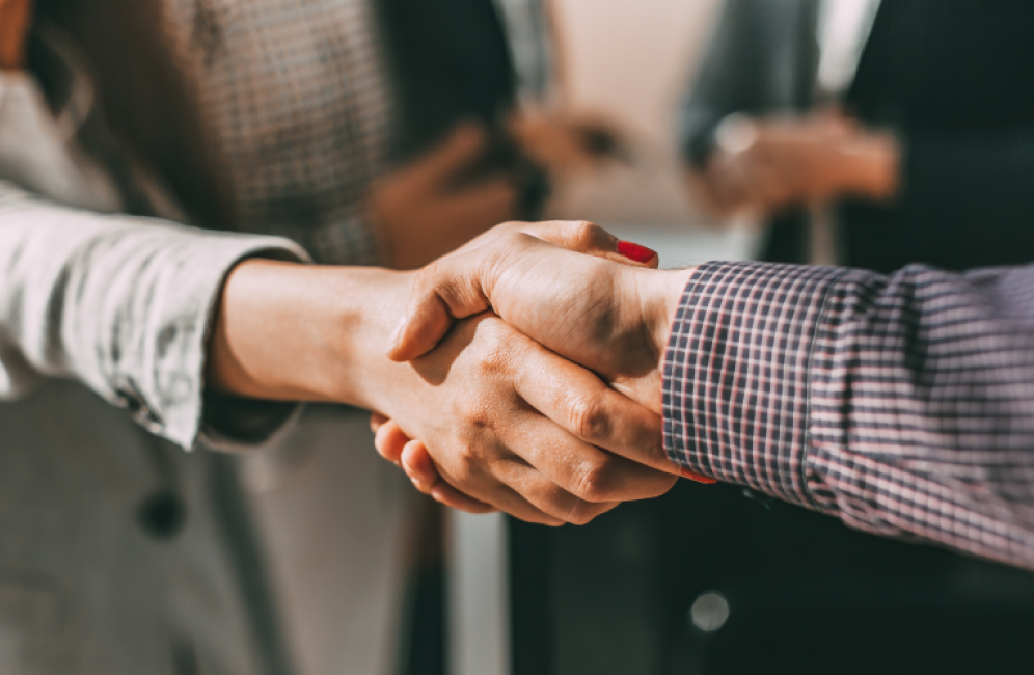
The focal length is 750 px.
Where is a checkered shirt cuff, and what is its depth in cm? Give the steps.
Position in the image: (744, 373)
Opposite edges: (736, 483), (755, 263)
Size in the image = sqrt((755 - 736)**2 + (483 - 263)**2) = 221 px
Actual size ~ 10.0 cm
Depth = focal length * actual size / size in the image = 750 * 10.0 / 221 = 33.9 cm
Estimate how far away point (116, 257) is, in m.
0.43
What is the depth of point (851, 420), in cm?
31.9
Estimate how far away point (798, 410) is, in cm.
32.8
